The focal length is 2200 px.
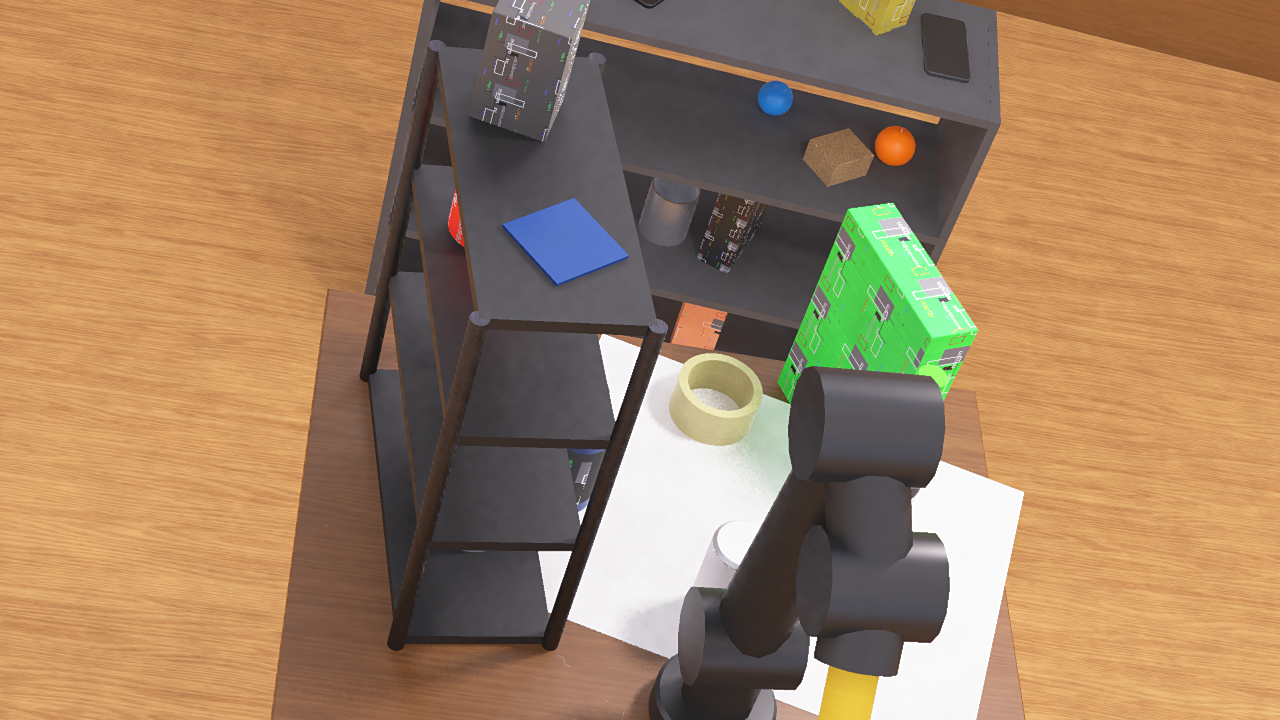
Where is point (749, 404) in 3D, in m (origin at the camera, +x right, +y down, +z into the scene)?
(0.121, 0.049, 2.437)

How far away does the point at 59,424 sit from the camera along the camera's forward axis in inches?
136.48

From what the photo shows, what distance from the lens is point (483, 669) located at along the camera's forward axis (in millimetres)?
2171

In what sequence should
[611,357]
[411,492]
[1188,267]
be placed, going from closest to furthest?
[411,492]
[611,357]
[1188,267]

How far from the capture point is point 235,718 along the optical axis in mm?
3175

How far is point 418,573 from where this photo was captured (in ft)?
6.81

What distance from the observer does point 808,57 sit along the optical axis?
331.1 cm

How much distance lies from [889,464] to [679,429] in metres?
0.69

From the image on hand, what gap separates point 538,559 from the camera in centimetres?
226.5

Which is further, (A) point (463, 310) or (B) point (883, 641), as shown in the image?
(A) point (463, 310)

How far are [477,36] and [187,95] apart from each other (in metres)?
0.76

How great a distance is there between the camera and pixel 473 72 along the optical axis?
2.06 meters

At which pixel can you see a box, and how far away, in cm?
[527,64], 195.8 cm

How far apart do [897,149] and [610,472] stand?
1649 millimetres

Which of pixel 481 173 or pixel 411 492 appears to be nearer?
pixel 481 173

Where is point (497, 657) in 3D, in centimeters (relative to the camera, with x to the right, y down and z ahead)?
(-14.1, 29.5, 218.4)

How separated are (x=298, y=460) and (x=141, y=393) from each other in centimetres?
27.8

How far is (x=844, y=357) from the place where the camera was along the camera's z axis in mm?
2396
